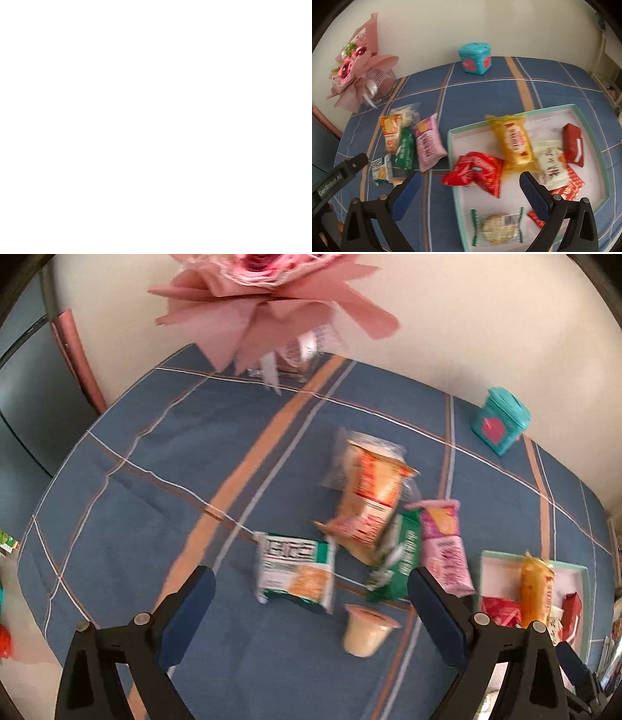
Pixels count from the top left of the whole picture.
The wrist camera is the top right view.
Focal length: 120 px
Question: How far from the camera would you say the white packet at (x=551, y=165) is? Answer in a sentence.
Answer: The distance from the camera to the white packet at (x=551, y=165) comes out to 14.8 centimetres.

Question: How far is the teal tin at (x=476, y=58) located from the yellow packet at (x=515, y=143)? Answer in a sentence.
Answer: The Euclidean distance from the teal tin at (x=476, y=58) to the yellow packet at (x=515, y=143) measures 25.0 centimetres.

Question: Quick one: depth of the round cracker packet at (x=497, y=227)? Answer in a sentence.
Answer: The distance from the camera to the round cracker packet at (x=497, y=227) comes out to 12.6 centimetres.

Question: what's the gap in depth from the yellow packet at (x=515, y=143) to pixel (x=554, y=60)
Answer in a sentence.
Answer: Relative to the yellow packet at (x=515, y=143), pixel (x=554, y=60) is further back by 17.1 centimetres.

